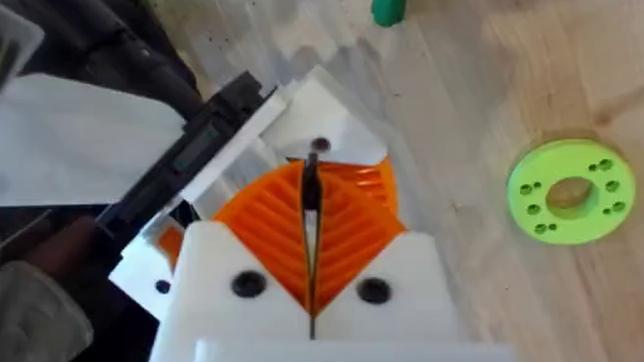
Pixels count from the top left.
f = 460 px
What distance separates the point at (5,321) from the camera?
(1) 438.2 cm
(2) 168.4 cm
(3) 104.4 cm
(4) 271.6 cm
3
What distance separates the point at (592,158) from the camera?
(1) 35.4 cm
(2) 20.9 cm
1
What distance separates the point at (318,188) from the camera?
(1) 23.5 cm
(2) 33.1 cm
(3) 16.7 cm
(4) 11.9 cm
3
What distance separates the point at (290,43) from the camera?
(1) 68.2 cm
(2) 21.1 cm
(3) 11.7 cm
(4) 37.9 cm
4
